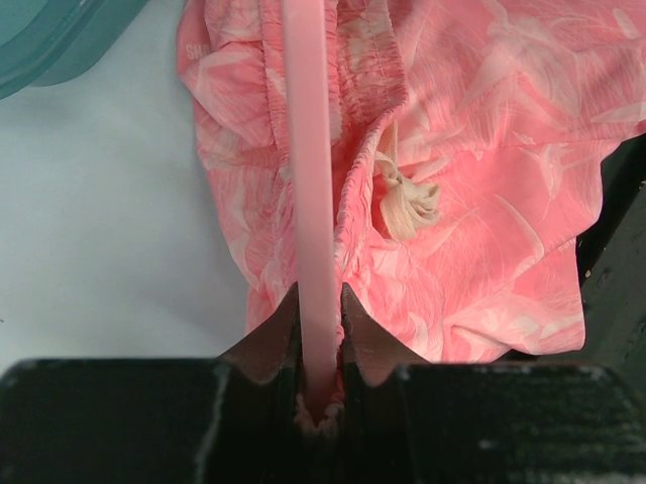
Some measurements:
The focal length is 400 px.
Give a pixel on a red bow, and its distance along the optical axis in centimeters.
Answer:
I can't find the red bow in this picture.
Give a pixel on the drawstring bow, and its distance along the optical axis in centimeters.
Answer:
(409, 197), 22.5 centimeters
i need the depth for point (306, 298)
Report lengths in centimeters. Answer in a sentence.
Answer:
Point (306, 298) lies at roughly 8.5 centimeters from the camera.
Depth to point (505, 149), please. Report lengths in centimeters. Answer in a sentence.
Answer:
The scene depth at point (505, 149) is 24.5 centimeters.
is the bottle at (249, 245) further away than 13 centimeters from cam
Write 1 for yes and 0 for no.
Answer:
I'd need a view that shows the bottle, and this one doesn't.
